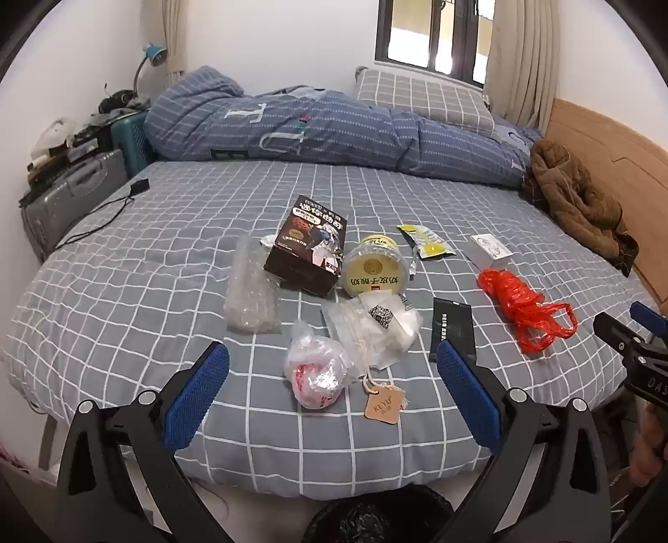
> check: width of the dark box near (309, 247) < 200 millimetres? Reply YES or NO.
YES
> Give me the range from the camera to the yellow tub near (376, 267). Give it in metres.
It's about 0.316 metres away.
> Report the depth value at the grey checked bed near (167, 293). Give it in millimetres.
Estimated at 314 millimetres.
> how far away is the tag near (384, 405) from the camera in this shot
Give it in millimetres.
It's about 227 millimetres away.
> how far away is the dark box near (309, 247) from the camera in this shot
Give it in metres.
0.322 metres from the camera.
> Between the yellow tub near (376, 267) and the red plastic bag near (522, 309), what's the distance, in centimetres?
22.4 centimetres
